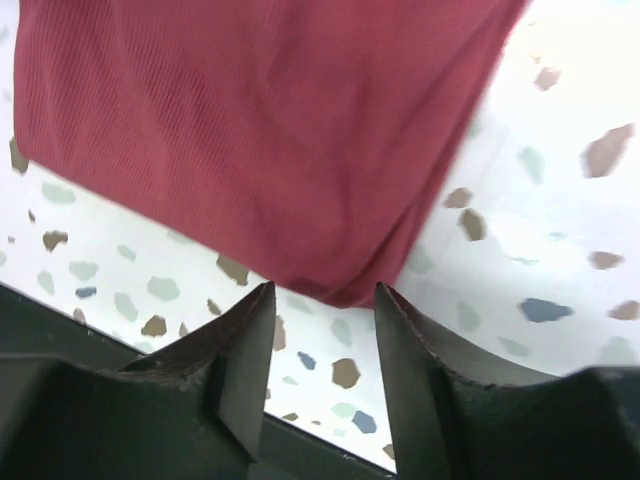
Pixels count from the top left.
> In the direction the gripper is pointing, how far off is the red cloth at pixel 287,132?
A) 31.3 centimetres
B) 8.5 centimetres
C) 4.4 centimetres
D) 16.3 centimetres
C)
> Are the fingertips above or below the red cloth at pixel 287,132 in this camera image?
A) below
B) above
A)
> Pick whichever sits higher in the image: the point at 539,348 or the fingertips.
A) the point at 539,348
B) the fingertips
B)
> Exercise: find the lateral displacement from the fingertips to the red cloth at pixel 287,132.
1.4 centimetres to the left
